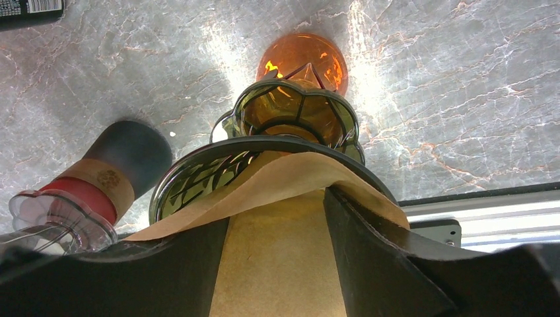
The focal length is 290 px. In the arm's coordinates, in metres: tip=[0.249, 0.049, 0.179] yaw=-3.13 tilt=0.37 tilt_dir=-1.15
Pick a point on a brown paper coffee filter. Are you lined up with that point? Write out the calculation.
Brown paper coffee filter: at (300, 173)
Going straight down, the gripper lands at: (301, 91)
Gap right in the image ≈ 0.014 m
Gap up in the image ≈ 0.032 m (measured in the arm's xy plane; from this camera angle, the point appears below the landing spot)
Image right, in the arm's axes = (cos(yaw), sin(yaw)) = (cos(-3.13), sin(-3.13)) = (-1.000, -0.012)
Image up, in the arm's axes = (-sin(yaw), cos(yaw)) = (0.012, -1.000)
Move = gap right × image right + gap up × image up = 0.014 × (-1.000, -0.012) + 0.032 × (0.012, -1.000) = (-0.014, -0.032) m
Goal = tip + move = (0.249, 0.049) + (-0.014, -0.032) = (0.235, 0.017) m
Distance to move = √((-0.014)² + (-0.032)²) = 0.035 m
Lined up (within 0.02 m)? 0.035 ≥ 0.02, so no
